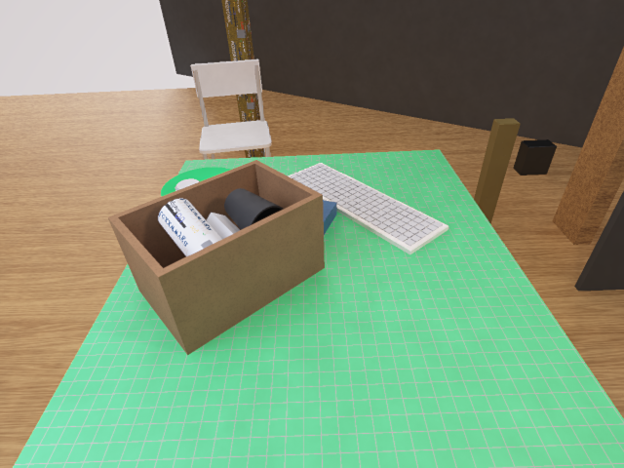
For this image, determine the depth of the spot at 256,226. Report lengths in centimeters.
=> 59.5 cm
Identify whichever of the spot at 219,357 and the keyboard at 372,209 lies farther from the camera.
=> the keyboard at 372,209
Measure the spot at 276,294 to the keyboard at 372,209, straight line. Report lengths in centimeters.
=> 33.7 cm
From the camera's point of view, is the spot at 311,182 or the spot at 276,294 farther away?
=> the spot at 311,182
